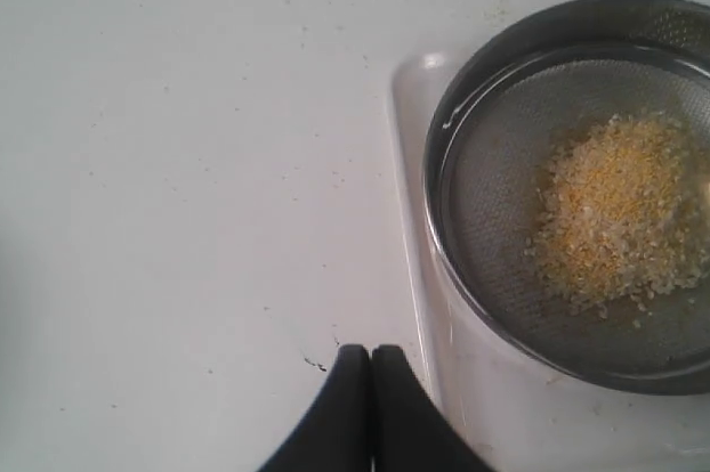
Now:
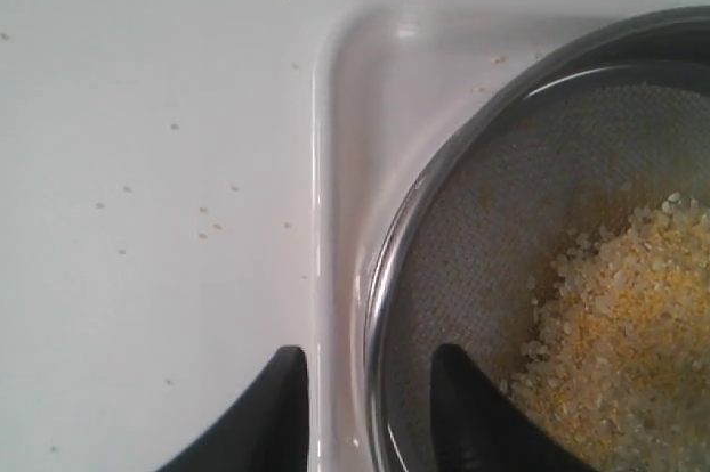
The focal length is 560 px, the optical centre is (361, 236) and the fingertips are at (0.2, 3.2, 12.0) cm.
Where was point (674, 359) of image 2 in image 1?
[629, 193]
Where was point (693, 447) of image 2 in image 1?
[674, 260]
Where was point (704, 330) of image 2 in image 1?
[644, 171]
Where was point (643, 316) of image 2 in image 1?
[604, 176]
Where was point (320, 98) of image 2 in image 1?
[390, 109]
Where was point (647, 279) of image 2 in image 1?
[605, 158]
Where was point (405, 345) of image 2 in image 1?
[461, 231]
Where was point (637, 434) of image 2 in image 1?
[627, 254]
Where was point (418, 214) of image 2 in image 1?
[455, 158]
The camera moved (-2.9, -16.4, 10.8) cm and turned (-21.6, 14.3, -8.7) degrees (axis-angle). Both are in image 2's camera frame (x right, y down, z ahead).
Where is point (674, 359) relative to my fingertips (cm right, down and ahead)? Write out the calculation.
Match in image 1: (629, 193)
Lens distortion: small
Without the rotation = (629, 193) rotated by (21.6, -14.3, 8.7) degrees = (507, 10)
Disparity in y = 10 - 359 = -349 px
Pixels from centre = 10 - 236 = -226 px
Depth = (focal length * move down - pixels from centre * move ahead) / disparity = (560 * (-16.4) - (-226) * 10.8) / (-349) = (-9184 - (-2440.8)) / (-349) = -6743.2 / (-349) = 19.3 cm
Right of the camera: about 10.6 cm
Down from the camera: about 4.2 cm
Offset = (right, down, depth) - fingertips = (10.6, 4.2, 19.3) - (0.2, 3.2, 12.0) = (10.4, 1.0, 7.3) cm
Between the fingers? no
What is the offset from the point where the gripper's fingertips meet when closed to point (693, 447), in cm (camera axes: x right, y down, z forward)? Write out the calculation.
Match in image 1: (674, 260)
Lens distortion: small
Without the rotation = (674, 260) rotated by (21.6, -14.3, 8.7) degrees = (527, 85)
Disparity in y = 85 - 447 = -362 px
Pixels from centre = 85 - 236 = -151 px
Depth = (focal length * move down - pixels from centre * move ahead) / disparity = (560 * (-16.4) - (-151) * 10.8) / (-362) = (-9184 - (-1630.8)) / (-362) = -7553.2 / (-362) = 20.9 cm
Right of the camera: about 12.2 cm
Down from the camera: about 7.8 cm
Offset = (right, down, depth) - fingertips = (12.2, 7.8, 20.9) - (0.2, 3.2, 12.0) = (12.0, 4.6, 8.9) cm
Between the fingers? no
